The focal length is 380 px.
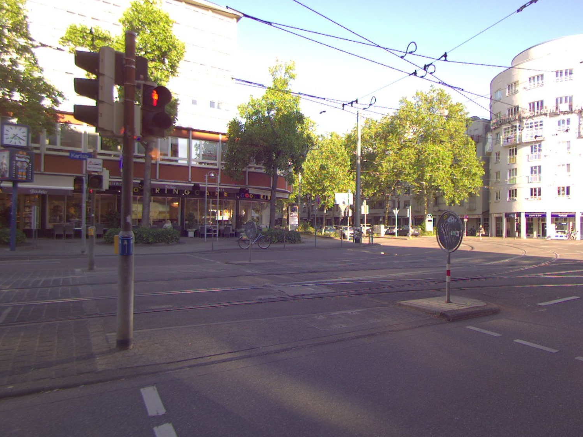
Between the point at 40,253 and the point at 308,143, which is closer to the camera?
the point at 40,253

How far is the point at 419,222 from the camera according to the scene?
235 feet

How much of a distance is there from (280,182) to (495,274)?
80.1 feet

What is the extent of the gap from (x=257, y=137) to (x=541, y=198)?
41.6m

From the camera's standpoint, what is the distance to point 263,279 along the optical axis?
9235mm

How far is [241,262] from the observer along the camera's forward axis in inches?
512

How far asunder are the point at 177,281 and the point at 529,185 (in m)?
54.0

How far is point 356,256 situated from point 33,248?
15.1m

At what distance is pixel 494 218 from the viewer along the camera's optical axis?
6213 centimetres

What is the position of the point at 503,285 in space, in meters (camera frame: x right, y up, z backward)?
(4.74, -1.44, -8.48)

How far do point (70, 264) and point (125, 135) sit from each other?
10968 mm

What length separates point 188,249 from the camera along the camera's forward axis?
19840 millimetres

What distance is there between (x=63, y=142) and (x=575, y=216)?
55002mm

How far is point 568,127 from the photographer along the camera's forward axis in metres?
47.4

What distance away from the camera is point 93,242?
72.9 feet

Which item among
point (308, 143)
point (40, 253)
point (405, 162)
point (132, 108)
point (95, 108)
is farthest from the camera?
point (405, 162)

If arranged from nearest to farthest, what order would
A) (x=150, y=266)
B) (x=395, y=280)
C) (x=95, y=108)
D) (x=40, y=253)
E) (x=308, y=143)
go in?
(x=95, y=108) < (x=395, y=280) < (x=150, y=266) < (x=40, y=253) < (x=308, y=143)

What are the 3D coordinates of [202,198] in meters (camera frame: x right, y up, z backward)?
(-7.17, 1.59, -31.13)

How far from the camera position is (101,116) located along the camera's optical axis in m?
3.95

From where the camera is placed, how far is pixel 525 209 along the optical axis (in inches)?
2103

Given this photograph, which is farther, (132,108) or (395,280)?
(395,280)

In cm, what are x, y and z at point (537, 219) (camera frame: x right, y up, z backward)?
(3396, -16, -5210)
